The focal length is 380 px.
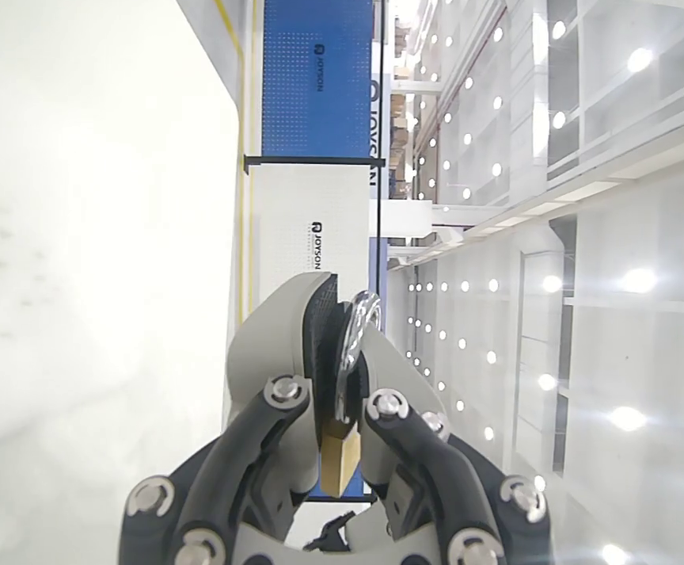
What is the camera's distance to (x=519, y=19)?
7.848 m

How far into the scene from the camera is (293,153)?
3.351 metres

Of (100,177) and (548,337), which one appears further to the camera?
(548,337)

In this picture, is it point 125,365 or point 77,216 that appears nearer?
point 77,216

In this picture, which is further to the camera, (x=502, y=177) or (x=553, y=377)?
(x=502, y=177)

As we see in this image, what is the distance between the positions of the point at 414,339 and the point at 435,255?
257.5 centimetres

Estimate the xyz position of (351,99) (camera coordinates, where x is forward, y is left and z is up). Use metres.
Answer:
(3.312, -0.084, 1.547)

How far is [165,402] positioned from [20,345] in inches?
9.27

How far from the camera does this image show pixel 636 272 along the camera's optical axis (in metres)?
6.117

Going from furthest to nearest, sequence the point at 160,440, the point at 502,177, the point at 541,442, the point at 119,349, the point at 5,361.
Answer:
the point at 502,177
the point at 541,442
the point at 160,440
the point at 119,349
the point at 5,361

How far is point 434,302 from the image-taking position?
11.286 meters

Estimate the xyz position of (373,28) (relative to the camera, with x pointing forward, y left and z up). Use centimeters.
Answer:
(328.8, -26.3, 212.9)

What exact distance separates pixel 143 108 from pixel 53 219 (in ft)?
0.512

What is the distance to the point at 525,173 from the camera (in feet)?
26.048

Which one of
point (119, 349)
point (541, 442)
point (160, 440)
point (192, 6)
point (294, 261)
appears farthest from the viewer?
point (541, 442)

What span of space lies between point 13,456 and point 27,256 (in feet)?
0.403

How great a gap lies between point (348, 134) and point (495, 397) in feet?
25.401

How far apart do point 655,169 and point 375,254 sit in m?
5.620

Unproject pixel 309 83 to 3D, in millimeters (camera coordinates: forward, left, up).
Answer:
(3324, 279, 1686)

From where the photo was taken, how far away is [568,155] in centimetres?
698.9

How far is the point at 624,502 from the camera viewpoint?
581.0 centimetres

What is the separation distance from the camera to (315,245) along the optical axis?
3.345m

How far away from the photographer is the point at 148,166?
362 mm
